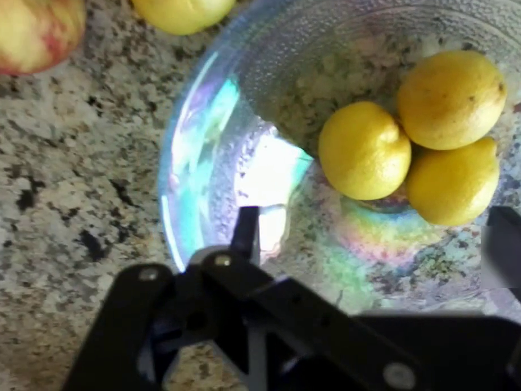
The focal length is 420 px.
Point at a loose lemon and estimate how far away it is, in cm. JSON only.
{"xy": [184, 4], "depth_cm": 23.8}
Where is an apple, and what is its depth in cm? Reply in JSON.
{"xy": [11, 25], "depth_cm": 22.5}
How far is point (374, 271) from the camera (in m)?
0.367
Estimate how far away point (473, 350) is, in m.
0.086
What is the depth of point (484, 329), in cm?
9.2
